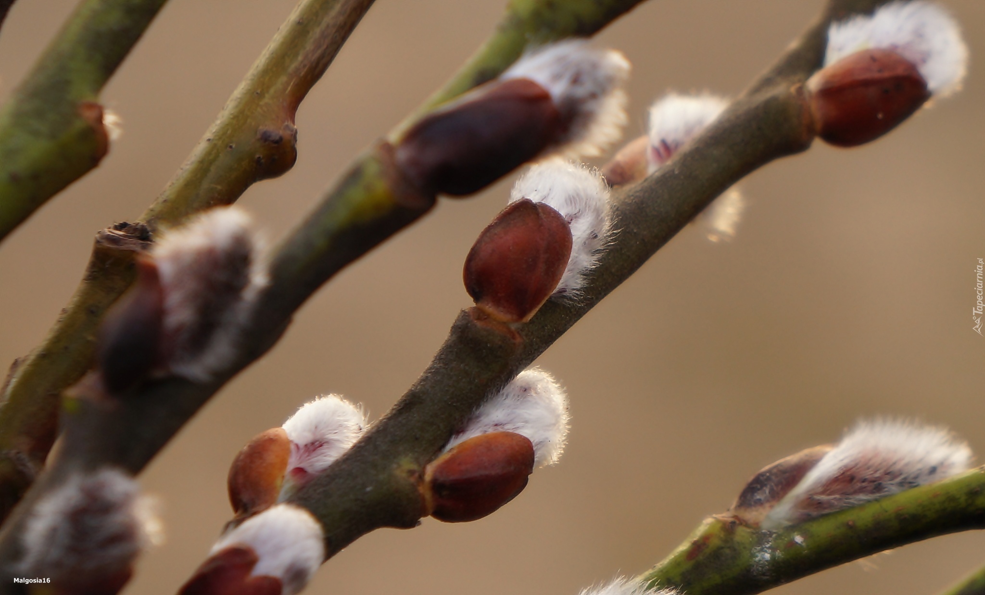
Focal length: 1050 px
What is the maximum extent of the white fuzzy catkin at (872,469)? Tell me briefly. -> 1.3 centimeters or so.
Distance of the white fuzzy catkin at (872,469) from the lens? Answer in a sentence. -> It's 6.4 centimeters away.
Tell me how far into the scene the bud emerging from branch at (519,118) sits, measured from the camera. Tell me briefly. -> Maybe 5.2 centimeters.
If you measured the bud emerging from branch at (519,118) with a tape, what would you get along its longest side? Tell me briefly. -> Somewhere around 1.2 centimeters.
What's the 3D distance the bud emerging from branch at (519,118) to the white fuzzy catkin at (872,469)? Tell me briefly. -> Around 3.1 centimeters.
